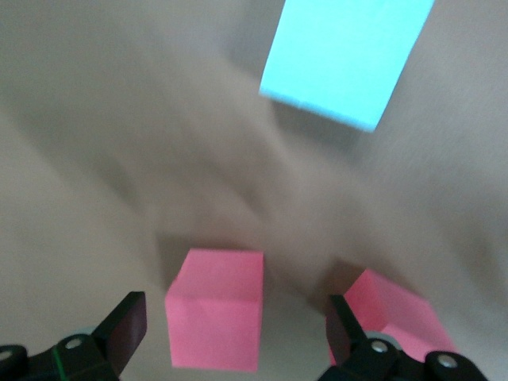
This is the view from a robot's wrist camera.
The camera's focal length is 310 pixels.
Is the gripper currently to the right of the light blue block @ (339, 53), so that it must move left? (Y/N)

N.

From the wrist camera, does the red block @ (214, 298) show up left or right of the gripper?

left

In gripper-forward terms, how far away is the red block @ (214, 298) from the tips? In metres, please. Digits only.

0.020

